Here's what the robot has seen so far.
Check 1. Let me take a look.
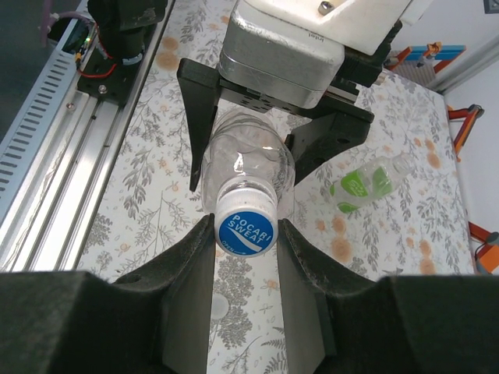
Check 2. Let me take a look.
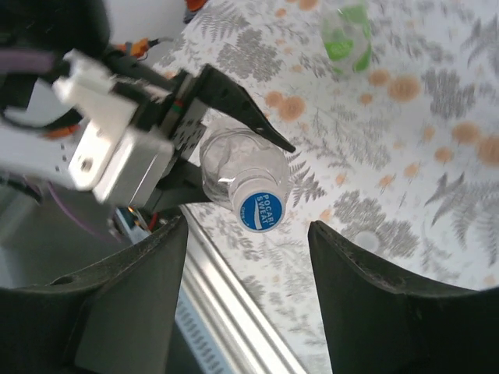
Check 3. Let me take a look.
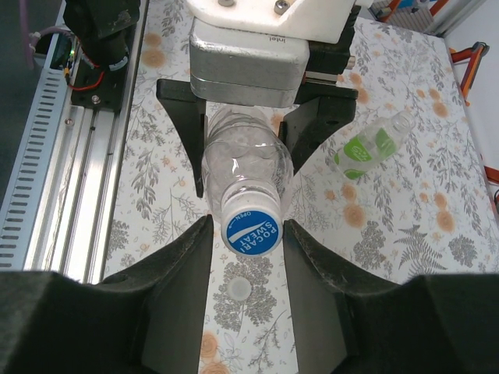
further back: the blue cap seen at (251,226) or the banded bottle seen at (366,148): the banded bottle
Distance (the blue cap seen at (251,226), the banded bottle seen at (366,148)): 361 millimeters
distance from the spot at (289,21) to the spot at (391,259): 499 millimeters
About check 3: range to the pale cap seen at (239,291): 415 millimeters
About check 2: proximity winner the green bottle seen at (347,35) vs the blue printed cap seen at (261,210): the blue printed cap
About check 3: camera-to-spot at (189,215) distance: 448 millimeters
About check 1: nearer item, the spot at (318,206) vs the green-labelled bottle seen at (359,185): the green-labelled bottle seen at (359,185)
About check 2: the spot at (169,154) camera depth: 159 millimeters
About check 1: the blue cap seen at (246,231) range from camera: 134 millimeters
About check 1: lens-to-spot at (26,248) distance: 355 millimeters
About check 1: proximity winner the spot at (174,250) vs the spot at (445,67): the spot at (174,250)
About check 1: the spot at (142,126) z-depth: 466 millimeters
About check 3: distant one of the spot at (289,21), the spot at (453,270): the spot at (453,270)
